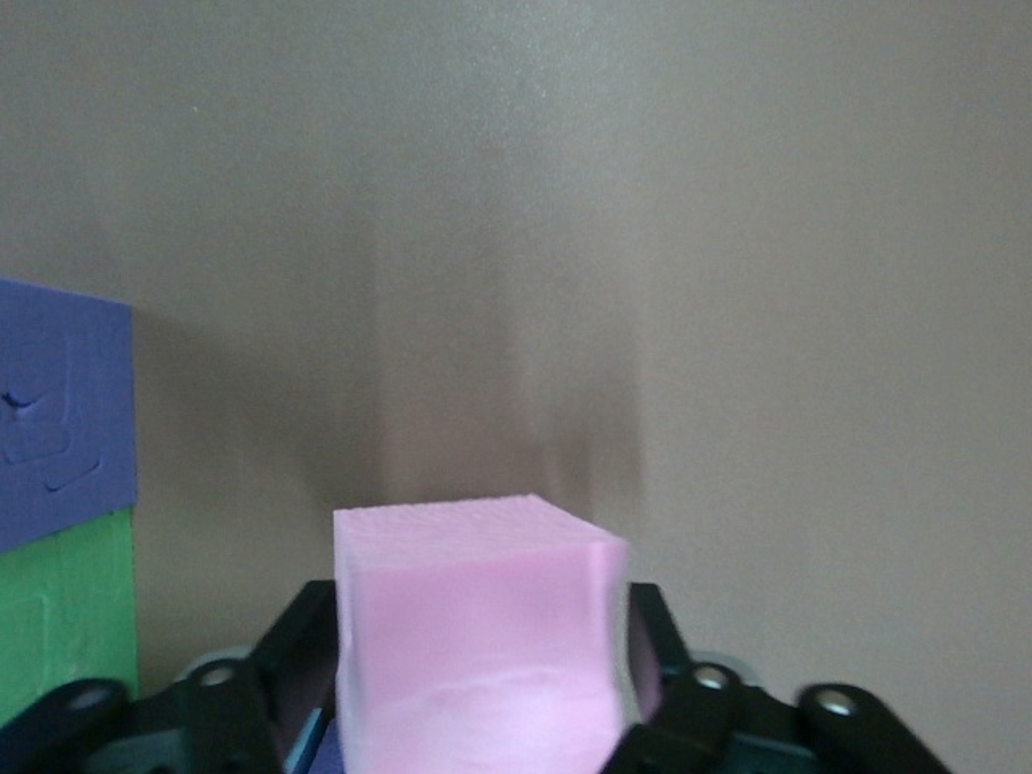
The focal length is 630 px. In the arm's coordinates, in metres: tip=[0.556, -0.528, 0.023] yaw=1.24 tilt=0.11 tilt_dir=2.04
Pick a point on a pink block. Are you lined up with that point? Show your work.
Pink block: pixel (476, 620)
Where the gripper would land: (481, 630)
Offset right in the picture ≈ -0.001 m
Offset up in the picture ≈ 0.010 m
Picture right, in the arm's axes = (cos(yaw), sin(yaw)) = (cos(1.24), sin(1.24)) = (0.325, 0.946)
Picture up, in the arm's axes = (-sin(yaw), cos(yaw)) = (-0.946, 0.325)
Move = offset right × picture right + offset up × picture up = -0.001 × (0.325, 0.946) + 0.010 × (-0.946, 0.325) = (-0.010, 0.002) m
Goal = tip + move = (0.556, -0.528) + (-0.010, 0.002) = (0.546, -0.526) m
Length of the move = √((-0.010)² + 0.002²) = 0.010 m
Lined up (within 0.02 m)? 0.010 < 0.02, so yes
